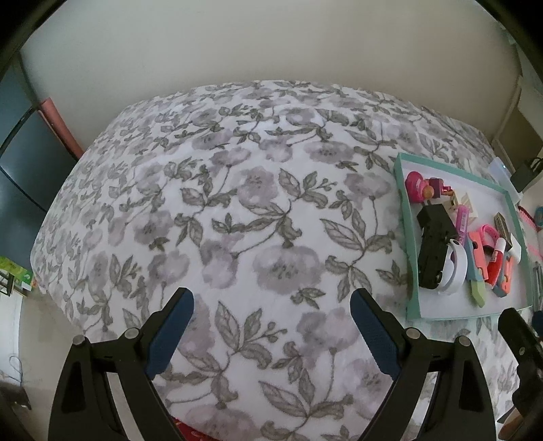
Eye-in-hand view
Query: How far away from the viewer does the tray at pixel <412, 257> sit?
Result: About 18.6 cm
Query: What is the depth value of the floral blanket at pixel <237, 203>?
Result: About 26.7 cm
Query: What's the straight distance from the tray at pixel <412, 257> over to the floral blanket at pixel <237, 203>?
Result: About 22.1 cm
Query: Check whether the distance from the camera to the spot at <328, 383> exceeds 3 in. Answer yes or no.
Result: Yes
